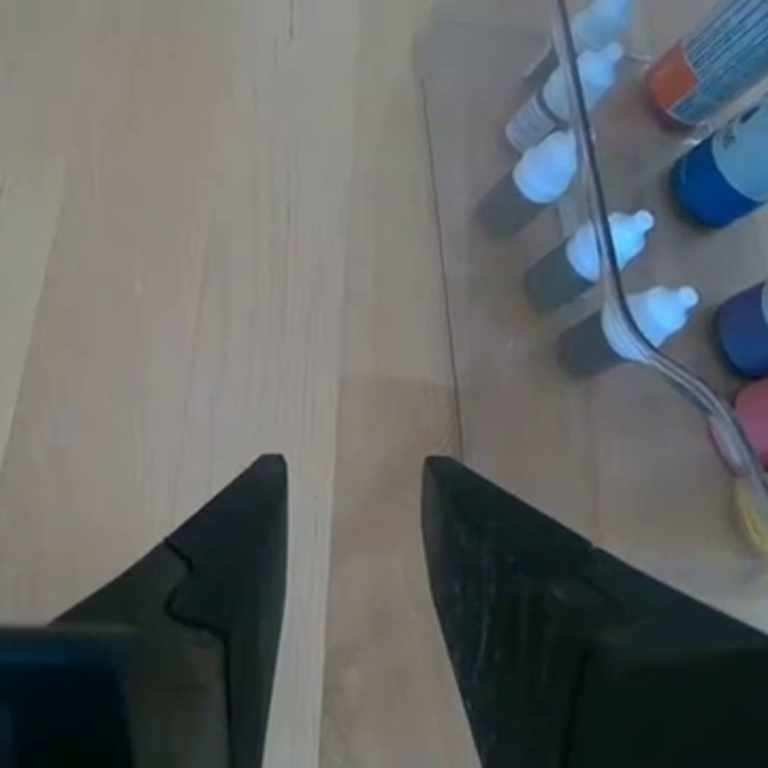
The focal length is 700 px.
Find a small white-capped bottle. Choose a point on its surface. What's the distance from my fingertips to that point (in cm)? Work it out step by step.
Where the fingertips would meet: pixel (349, 503), depth: about 10.9 cm
Small white-capped bottle: pixel (532, 184), depth: about 22.4 cm
Forward = object depth - fingertip depth = 22.4 - 10.9 = 11.5 cm
Right of the fingertips: about 7.0 cm
Down from the fingertips: about -8.3 cm
Straight-line distance = sqrt(forward^2 + right^2 + down^2) = sqrt(11.5^2 + 7.0^2 + (-8.3)^2) = 15.8 cm
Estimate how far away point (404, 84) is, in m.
0.260
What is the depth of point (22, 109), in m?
0.213
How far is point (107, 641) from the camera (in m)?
0.034
